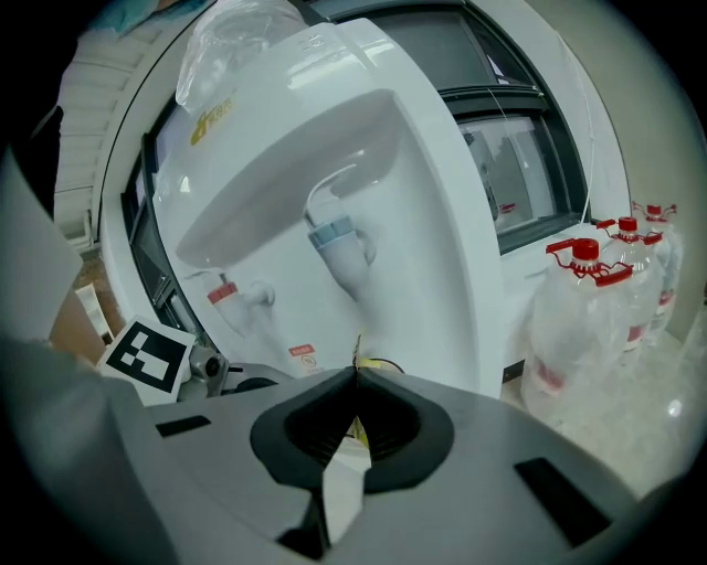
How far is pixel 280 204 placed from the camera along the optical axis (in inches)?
4.90

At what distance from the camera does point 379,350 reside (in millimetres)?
166

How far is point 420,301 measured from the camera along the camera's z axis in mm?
139

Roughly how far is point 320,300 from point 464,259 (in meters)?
0.124

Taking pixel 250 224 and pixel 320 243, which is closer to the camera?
pixel 320 243

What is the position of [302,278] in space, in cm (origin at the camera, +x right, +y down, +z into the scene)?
(-5.0, -0.6, 15.2)

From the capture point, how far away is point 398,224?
12.0cm

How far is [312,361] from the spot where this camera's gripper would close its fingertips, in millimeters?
101

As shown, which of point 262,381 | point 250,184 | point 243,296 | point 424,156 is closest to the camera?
point 424,156

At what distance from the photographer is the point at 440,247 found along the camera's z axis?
0.111 meters

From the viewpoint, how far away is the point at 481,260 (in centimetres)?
9.3

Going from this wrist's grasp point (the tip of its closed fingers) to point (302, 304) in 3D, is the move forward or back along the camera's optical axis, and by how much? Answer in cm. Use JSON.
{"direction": "forward", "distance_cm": 5.5}

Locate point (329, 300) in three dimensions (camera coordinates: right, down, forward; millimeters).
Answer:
(-24, 15, 155)

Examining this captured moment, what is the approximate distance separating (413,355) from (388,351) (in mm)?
27

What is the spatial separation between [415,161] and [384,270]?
0.276 ft

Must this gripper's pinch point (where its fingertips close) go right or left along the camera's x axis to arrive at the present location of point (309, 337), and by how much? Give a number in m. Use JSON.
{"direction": "left", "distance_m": 0.043}

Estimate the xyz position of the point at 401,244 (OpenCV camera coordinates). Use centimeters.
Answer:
(3.7, -3.2, 12.5)

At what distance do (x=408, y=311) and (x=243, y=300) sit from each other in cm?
14.6

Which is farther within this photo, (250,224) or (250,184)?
(250,224)

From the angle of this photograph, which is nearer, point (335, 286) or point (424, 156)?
point (424, 156)

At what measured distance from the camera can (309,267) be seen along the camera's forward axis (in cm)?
14.6

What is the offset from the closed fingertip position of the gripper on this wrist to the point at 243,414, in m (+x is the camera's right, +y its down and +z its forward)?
(-0.041, 0.003, -0.054)

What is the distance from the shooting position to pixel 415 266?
0.423 feet

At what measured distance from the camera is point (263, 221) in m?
0.133

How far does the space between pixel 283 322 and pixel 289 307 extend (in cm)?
2.4

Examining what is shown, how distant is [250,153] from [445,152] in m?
0.129

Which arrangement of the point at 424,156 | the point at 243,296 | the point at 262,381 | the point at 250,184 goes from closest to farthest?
the point at 424,156 → the point at 250,184 → the point at 243,296 → the point at 262,381
